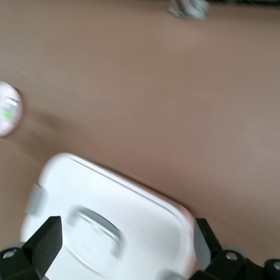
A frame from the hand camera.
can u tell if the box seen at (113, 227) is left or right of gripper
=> Left.
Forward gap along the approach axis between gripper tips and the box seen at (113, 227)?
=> 8.4 inches.
